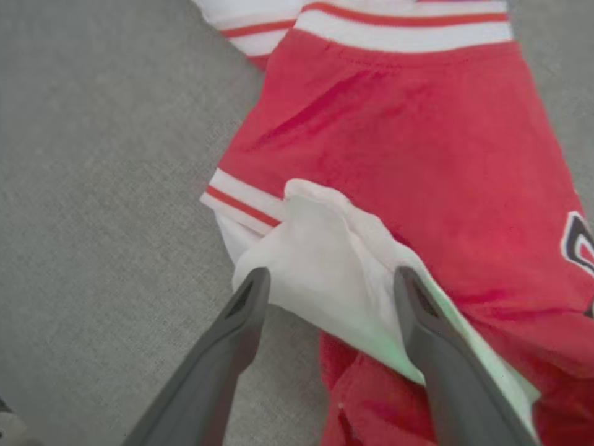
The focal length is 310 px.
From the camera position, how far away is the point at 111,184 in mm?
151

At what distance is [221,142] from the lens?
0.490ft

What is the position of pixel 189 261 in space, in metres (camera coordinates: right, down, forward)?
(-0.049, 0.018, 0.145)

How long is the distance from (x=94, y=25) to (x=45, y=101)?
0.147 feet

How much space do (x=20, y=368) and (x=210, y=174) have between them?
0.13m

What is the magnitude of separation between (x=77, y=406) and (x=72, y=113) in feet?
0.46

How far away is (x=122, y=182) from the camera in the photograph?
0.494ft

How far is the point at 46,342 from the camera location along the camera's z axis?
150 mm

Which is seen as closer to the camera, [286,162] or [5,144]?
[286,162]

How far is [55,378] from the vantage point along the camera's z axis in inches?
5.86

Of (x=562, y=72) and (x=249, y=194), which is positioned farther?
(x=562, y=72)

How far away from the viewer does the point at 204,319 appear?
0.14m

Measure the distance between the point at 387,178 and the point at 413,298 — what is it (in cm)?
5.0

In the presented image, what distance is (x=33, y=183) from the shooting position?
15.4 cm

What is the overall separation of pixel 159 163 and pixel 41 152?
0.06m

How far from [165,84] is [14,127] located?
0.08 m

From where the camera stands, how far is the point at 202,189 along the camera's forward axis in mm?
148

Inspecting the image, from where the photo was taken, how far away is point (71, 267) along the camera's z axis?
0.493ft

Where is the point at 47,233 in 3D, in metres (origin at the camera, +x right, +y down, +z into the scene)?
(-0.118, 0.005, 0.152)

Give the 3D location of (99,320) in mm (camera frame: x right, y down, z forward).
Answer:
(-91, 45, 148)

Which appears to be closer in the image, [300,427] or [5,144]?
[300,427]
